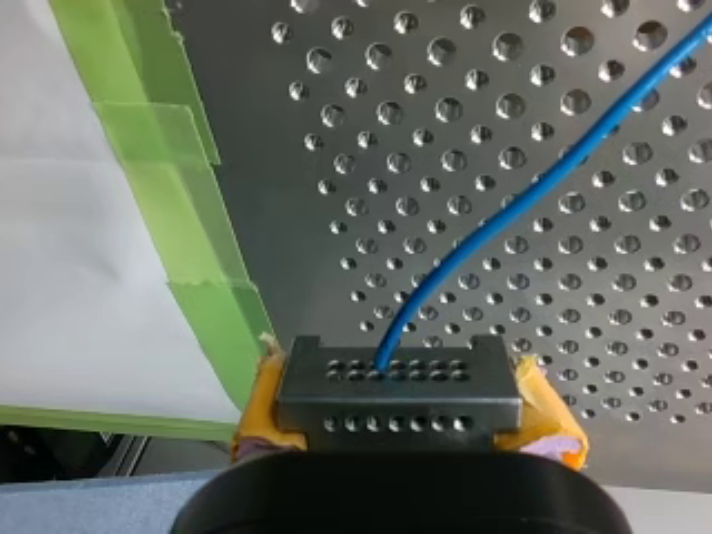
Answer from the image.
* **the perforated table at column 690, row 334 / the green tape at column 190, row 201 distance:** 216 millimetres
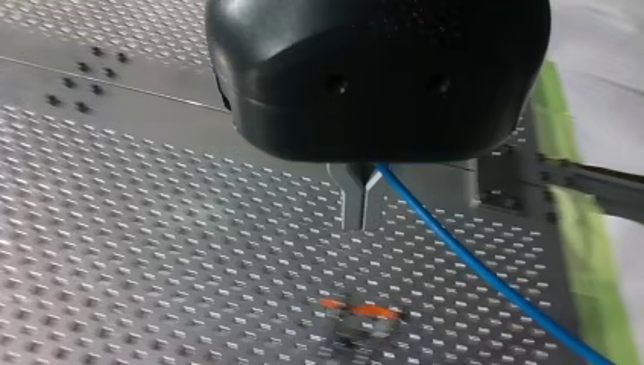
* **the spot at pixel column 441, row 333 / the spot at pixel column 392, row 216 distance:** 120 millimetres
